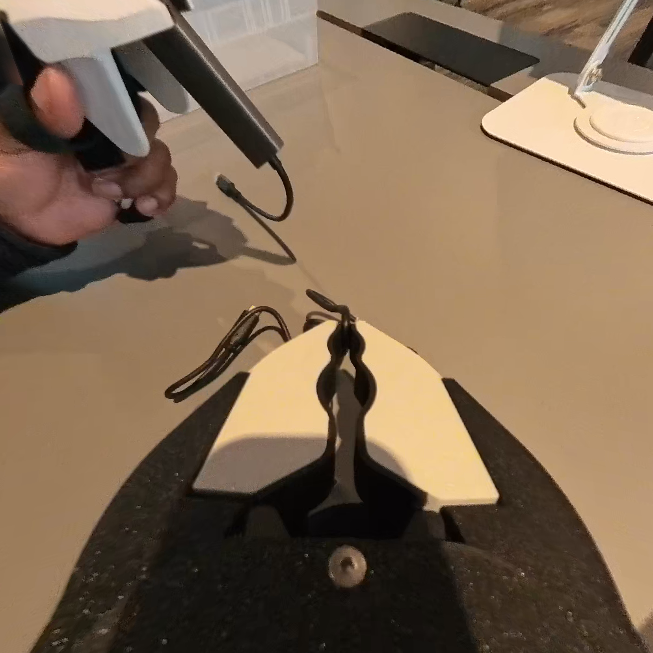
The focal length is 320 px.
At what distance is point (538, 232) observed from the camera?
24.6cm

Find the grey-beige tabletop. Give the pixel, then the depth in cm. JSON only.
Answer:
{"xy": [437, 219], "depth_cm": 26.6}

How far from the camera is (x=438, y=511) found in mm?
59

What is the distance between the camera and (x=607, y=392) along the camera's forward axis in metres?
0.173

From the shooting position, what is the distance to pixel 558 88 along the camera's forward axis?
13.91 inches

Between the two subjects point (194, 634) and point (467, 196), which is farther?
point (467, 196)

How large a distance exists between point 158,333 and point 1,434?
10.5cm

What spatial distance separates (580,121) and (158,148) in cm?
37.6

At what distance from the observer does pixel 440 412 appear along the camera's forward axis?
0.082 meters

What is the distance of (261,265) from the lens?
25.8 centimetres

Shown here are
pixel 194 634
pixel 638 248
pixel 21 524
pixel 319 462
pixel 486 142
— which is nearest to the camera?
pixel 194 634

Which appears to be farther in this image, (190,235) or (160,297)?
(190,235)

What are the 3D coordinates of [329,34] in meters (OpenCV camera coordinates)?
(0.007, -0.439, 0.508)

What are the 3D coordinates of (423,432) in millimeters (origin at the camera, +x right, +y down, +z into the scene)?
(24, 26, 76)

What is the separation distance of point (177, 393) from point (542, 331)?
0.237 m

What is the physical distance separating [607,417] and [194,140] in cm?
44.6

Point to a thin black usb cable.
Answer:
(228, 350)

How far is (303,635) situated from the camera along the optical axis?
41 mm

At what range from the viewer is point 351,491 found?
0.161 meters
